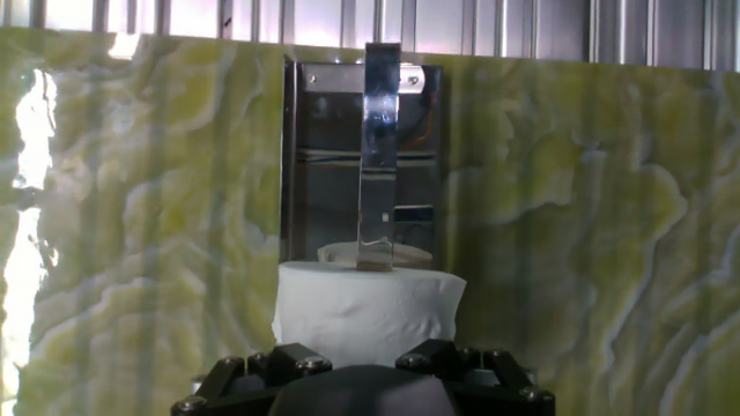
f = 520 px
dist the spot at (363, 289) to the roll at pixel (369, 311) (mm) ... 9
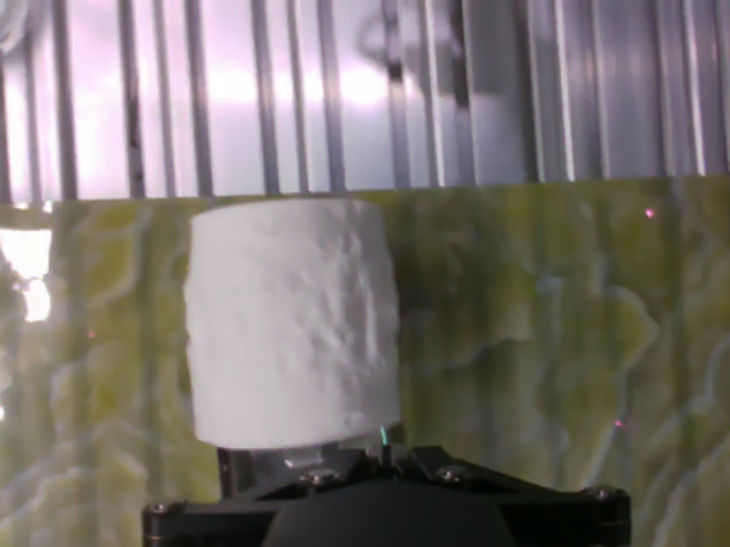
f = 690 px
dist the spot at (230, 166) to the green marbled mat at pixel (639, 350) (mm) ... 272
